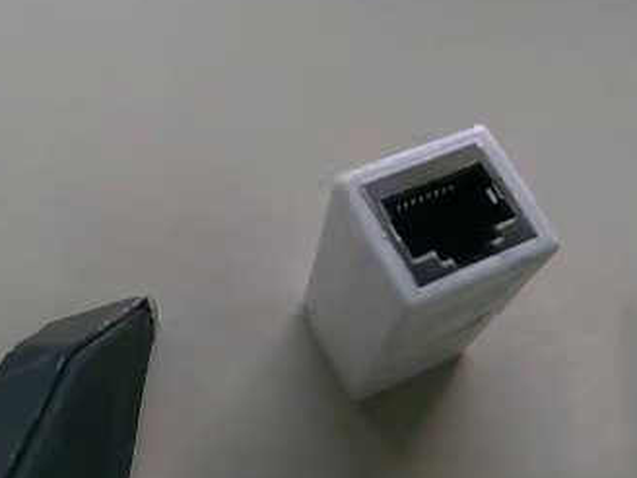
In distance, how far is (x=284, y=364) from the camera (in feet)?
0.348

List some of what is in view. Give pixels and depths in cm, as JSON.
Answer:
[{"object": "white coupler", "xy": [428, 257], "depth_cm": 8.0}]

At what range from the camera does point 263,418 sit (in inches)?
4.02

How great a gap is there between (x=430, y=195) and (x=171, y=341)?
0.140 feet

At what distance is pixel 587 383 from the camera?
0.356 feet

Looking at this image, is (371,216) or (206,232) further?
(206,232)

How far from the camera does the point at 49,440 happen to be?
0.068 m

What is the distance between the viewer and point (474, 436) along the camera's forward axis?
10.4cm

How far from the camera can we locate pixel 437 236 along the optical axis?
0.085 meters

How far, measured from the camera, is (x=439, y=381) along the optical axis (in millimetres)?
107

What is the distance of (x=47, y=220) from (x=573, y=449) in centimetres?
8.1

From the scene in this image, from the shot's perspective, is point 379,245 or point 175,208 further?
point 175,208

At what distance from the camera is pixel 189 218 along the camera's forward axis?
0.114 m

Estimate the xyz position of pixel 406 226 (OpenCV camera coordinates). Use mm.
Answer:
(10, -1, 86)

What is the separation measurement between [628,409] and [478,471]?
0.081 ft

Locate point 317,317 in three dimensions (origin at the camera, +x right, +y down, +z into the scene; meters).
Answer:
(0.000, 0.011, 0.106)

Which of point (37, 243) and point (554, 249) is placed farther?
point (37, 243)

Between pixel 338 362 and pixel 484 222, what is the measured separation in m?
0.030
